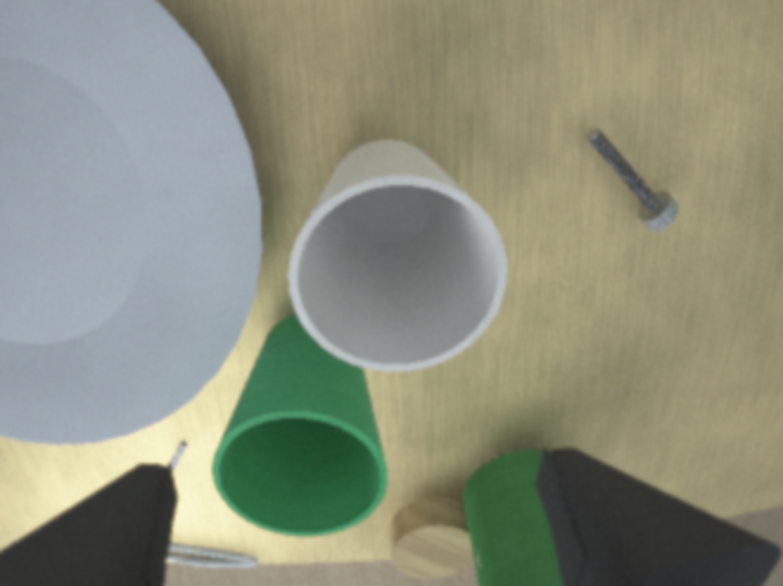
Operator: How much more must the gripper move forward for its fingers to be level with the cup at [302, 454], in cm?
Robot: 13.6 cm
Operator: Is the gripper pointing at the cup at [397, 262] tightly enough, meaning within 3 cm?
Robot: no
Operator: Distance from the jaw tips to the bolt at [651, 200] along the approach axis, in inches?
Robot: 6.4 in
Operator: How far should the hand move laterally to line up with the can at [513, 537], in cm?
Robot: right 8.7 cm
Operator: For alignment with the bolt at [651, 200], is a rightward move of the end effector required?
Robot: yes
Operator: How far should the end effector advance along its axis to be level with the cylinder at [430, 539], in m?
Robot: 0.153 m
